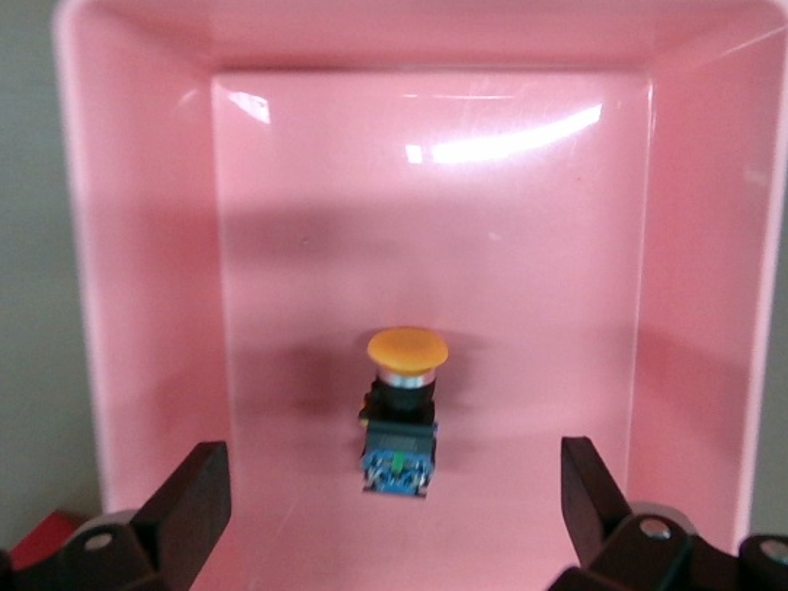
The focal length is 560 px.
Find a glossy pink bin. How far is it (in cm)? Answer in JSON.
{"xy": [534, 172], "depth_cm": 28.3}
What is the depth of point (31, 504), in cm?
32.3
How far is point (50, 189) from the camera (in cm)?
29.2
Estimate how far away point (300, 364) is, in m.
0.30
